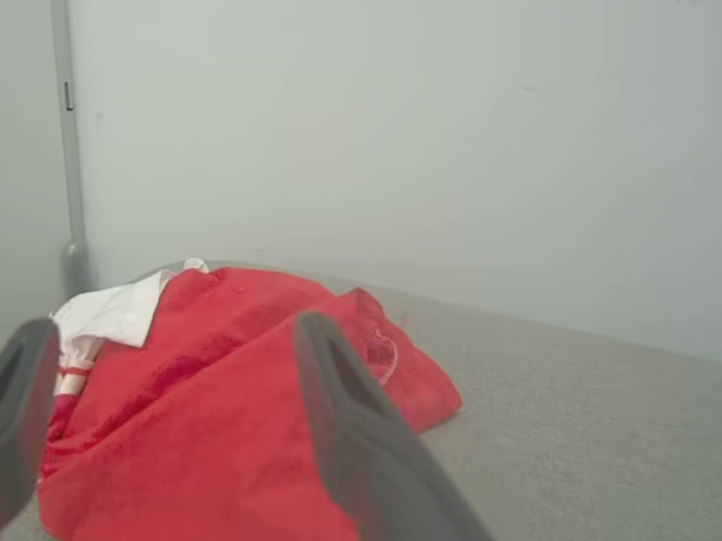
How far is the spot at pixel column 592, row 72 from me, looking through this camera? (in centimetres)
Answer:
62.9 centimetres
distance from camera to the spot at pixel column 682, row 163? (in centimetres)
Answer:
64.2 centimetres
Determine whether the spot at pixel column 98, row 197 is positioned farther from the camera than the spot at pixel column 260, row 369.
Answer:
Yes
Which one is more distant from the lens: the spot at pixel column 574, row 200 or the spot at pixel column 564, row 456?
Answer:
The spot at pixel column 574, row 200
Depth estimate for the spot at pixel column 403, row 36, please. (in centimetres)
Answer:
64.9 centimetres
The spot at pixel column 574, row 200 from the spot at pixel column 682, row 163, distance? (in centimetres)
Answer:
9.4 centimetres
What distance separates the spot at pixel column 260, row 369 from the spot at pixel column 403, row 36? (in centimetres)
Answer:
46.8 centimetres
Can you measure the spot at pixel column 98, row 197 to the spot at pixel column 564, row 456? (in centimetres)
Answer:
68.9 centimetres
